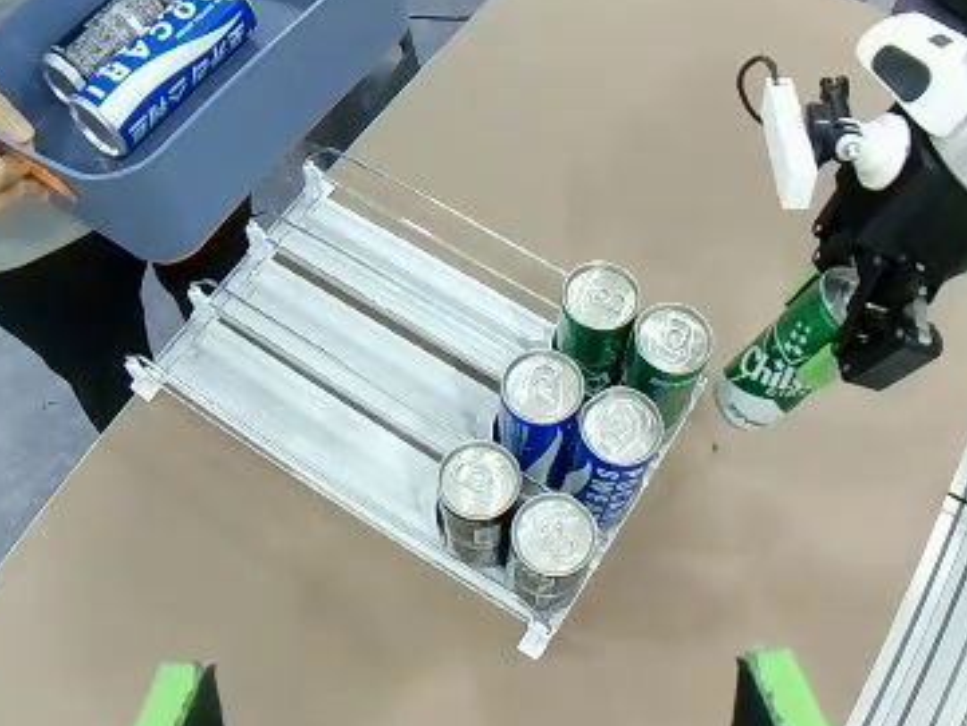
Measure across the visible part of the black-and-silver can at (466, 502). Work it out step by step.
Physical size ≈ 4.7 cm
Opposite edges: (437, 499), (514, 507)
Size in pixels = √((514 − 437)² + (507 − 499)²) = 77 px
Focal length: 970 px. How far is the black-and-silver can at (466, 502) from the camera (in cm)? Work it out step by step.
Depth = focal length × physical size ÷ size in pixels = 970 × 4.7 ÷ 77 = 59.2 cm
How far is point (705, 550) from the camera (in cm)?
69.3
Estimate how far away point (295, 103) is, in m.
0.600
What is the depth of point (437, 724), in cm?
63.7
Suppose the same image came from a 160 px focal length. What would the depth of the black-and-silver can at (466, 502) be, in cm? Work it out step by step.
Depth = focal length × physical size ÷ size in pixels = 160 × 4.7 ÷ 77 = 9.8 cm
